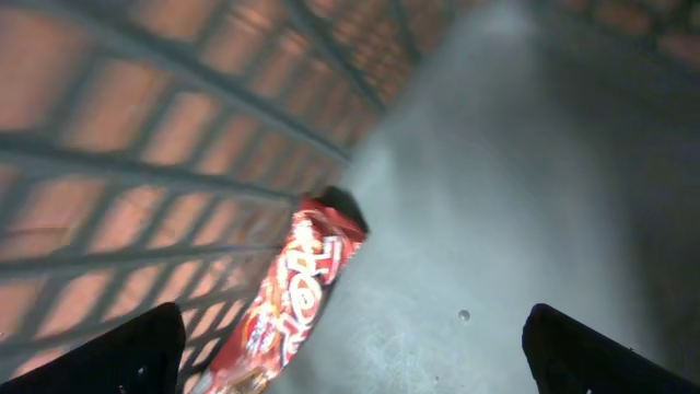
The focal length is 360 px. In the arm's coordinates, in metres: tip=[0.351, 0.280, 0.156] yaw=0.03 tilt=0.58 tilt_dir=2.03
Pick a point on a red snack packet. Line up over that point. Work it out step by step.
Red snack packet: at (293, 293)
Spot straight below the gripper: (405, 264)
Gap right in the image ≈ -0.066 m
Gap up in the image ≈ -0.017 m
Image right, in the arm's axes = (cos(yaw), sin(yaw)) = (cos(0.03), sin(0.03)) = (1.000, 0.030)
Image up, in the arm's axes = (-sin(yaw), cos(yaw)) = (-0.030, 1.000)
Move = gap right × image right + gap up × image up = -0.066 × (1.000, 0.030) + (-0.017) × (-0.030, 1.000) = (-0.065, -0.019) m
Target = tip + move = (0.351, 0.280) + (-0.065, -0.019) = (0.286, 0.261) m
Length of the move = √((-0.065)² + (-0.019)²) = 0.068 m
Lined up before moving (within 0.02 m)? 0.068 ≥ 0.02, so no
